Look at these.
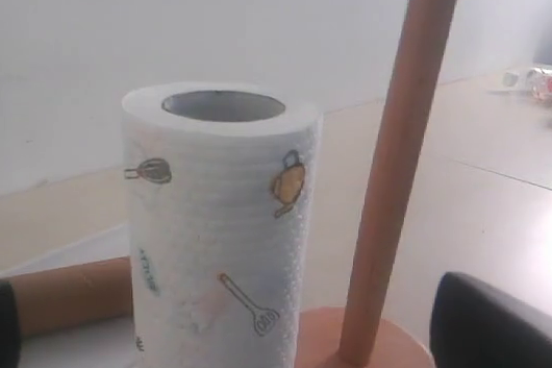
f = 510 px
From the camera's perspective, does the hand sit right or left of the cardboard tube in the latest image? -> Right
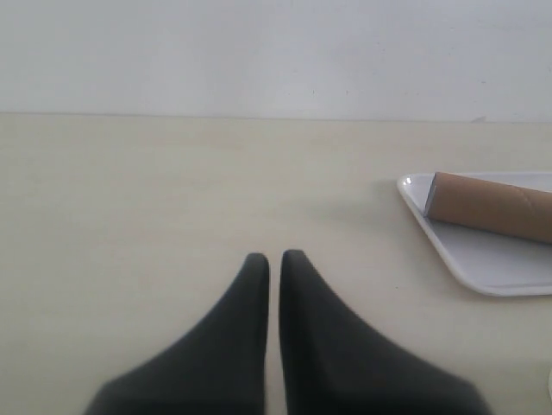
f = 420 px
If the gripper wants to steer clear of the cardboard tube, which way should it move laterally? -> Left
